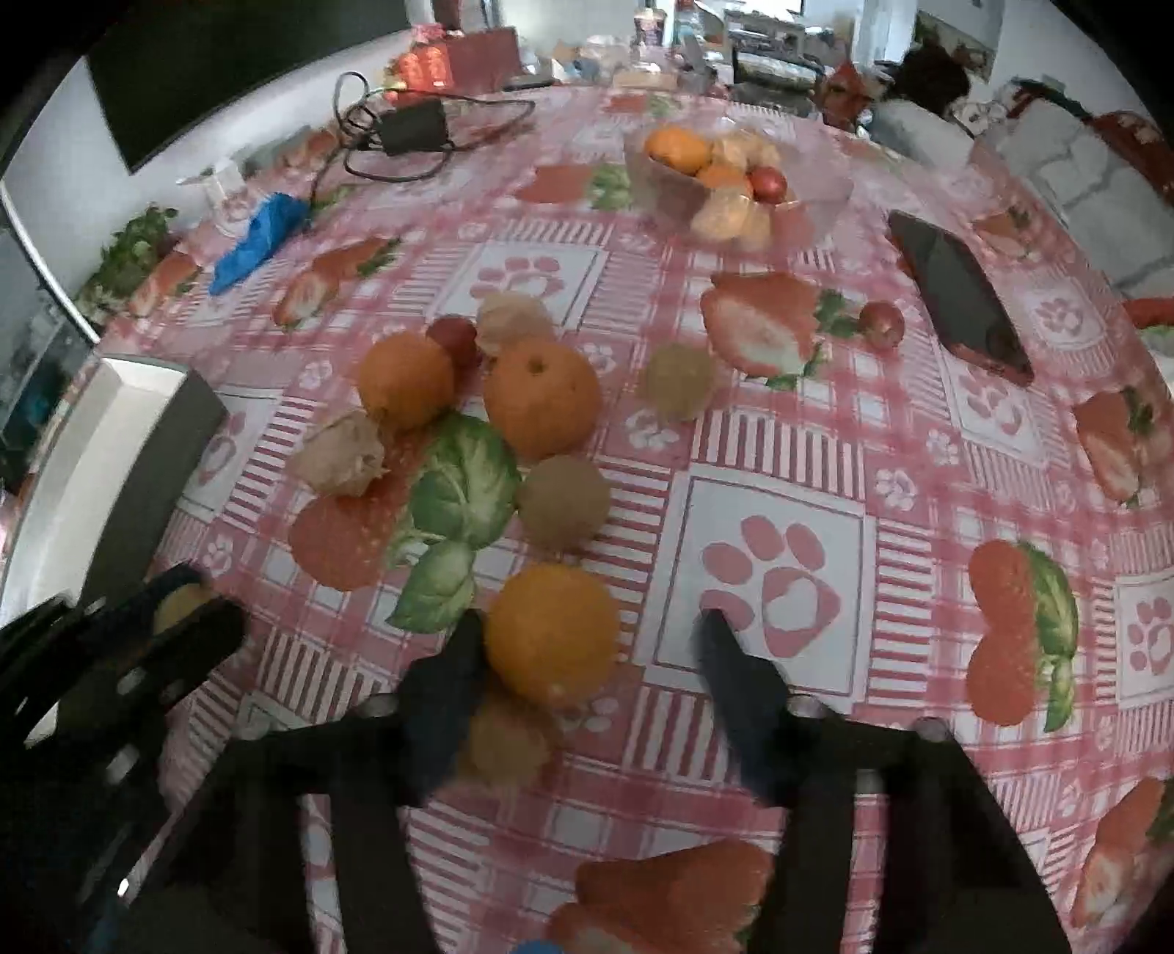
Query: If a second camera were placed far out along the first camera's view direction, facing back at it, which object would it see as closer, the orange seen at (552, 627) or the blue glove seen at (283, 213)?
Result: the blue glove
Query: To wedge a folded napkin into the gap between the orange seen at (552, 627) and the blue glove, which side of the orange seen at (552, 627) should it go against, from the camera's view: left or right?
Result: left
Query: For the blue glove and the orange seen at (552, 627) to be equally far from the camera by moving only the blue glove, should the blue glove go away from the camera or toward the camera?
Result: toward the camera
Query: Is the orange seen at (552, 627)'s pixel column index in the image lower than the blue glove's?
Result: no
